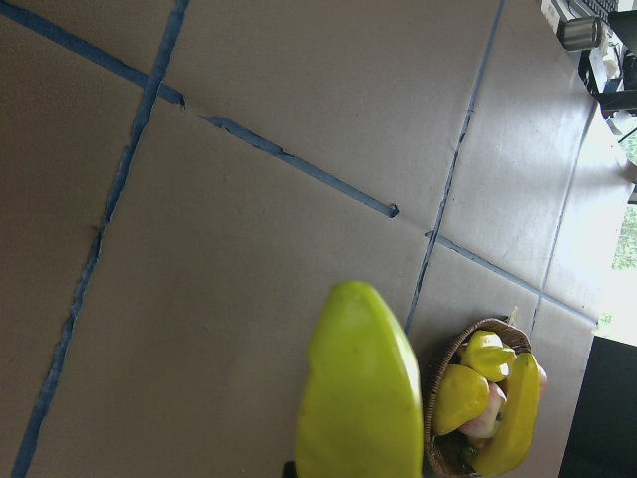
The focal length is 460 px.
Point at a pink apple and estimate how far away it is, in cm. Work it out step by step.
Location: (483, 427)
Edge pixels: (473, 436), (502, 392)
Apparent span = √((502 − 473)² + (436 − 392)²) = 53 px
Real span ≈ 7.1 cm
Depth = focal length × real span ÷ apparent span = 460 × 7.1 ÷ 53 = 61.6 cm
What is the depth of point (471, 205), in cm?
65.6
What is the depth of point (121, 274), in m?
0.34
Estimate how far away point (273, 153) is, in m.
0.41
